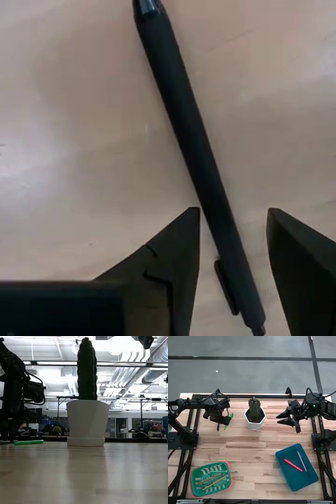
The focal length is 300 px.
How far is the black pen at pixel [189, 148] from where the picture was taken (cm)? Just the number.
10.3
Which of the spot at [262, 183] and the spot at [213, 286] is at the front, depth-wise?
spot at [262, 183]
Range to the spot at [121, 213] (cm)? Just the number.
12.3
